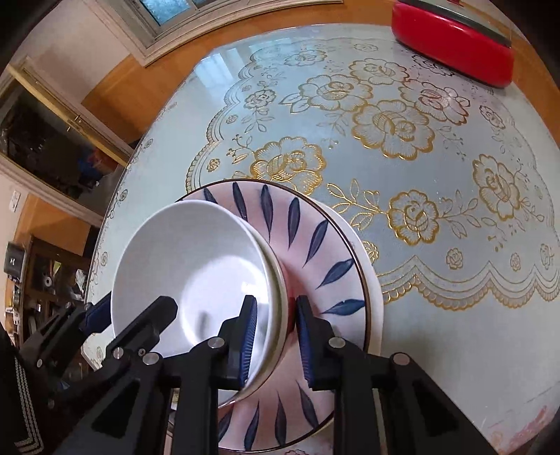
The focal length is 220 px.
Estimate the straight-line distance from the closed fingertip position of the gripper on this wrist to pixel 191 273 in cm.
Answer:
6.4

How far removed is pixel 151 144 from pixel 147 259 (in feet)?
1.175

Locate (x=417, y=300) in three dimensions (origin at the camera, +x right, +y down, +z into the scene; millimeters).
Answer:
(119, 48, 148)

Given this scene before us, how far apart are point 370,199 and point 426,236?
6.5 cm

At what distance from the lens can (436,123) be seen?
0.187 m

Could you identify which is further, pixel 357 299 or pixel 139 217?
pixel 139 217

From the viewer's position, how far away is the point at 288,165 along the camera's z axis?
227 mm

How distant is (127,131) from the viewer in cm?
170.9

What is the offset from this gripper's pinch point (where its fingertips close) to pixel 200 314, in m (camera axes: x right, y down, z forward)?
(-0.055, 0.015, 0.013)

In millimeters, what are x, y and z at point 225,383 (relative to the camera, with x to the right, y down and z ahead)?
(-17, 48, 62)

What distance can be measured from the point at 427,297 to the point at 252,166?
0.228m

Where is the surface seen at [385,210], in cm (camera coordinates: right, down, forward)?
(10.2, -3.1, 18.0)

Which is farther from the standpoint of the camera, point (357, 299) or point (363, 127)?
point (363, 127)

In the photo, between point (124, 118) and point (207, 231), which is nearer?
point (207, 231)

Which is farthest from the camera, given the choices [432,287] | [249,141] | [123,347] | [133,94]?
[133,94]

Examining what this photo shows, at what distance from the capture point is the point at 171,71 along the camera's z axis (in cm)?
105.8

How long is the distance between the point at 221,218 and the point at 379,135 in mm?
207

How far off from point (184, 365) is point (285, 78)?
0.406m

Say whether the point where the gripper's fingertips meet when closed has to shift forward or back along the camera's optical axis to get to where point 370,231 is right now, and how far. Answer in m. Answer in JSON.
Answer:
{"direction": "forward", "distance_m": 0.050}

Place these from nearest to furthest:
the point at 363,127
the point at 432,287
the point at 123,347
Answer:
the point at 123,347
the point at 432,287
the point at 363,127

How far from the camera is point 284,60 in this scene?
323 millimetres

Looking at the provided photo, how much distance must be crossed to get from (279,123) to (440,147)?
0.208 meters

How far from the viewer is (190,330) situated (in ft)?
0.462

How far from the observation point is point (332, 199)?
199mm

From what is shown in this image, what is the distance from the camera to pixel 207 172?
0.264m

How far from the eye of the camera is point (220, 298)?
14.0cm

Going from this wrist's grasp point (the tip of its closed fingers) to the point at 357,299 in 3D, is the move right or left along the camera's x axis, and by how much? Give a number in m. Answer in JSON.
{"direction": "right", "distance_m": 0.038}
